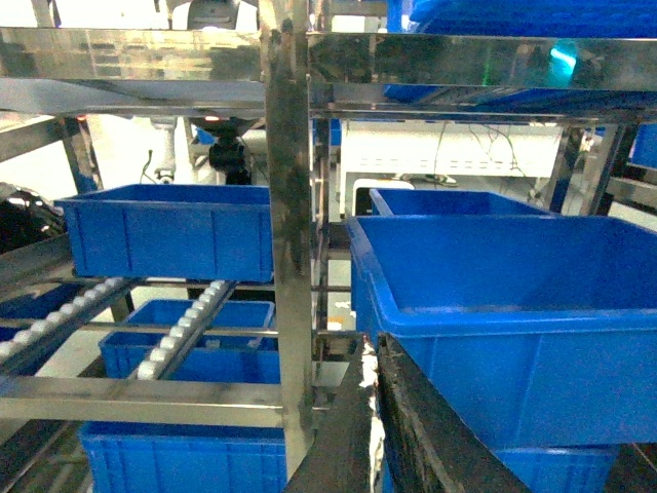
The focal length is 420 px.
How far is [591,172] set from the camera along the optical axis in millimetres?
964

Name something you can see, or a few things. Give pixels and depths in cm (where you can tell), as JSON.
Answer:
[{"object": "big container", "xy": [513, 354], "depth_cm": 38.4}, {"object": "post", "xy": [290, 258]}]

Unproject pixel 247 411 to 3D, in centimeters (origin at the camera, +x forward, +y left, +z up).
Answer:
(50.6, 11.2, -19.5)

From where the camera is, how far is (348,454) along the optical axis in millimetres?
64

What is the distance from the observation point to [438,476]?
6.1 centimetres

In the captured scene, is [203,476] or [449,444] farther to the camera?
[203,476]

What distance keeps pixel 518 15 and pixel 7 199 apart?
132.6 cm

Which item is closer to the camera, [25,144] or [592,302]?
[592,302]

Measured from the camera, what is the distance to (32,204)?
1.181m

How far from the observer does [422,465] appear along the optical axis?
6.8 cm

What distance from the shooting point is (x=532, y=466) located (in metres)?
0.747

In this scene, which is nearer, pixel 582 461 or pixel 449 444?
pixel 449 444

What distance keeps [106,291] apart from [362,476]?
36.33 inches

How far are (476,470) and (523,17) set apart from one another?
0.361 meters

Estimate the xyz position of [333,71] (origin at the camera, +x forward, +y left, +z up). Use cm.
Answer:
(32.7, 0.5, 14.5)

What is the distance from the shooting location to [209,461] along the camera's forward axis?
2.482ft

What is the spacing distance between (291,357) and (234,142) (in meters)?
1.217

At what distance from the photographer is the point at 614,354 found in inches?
15.59
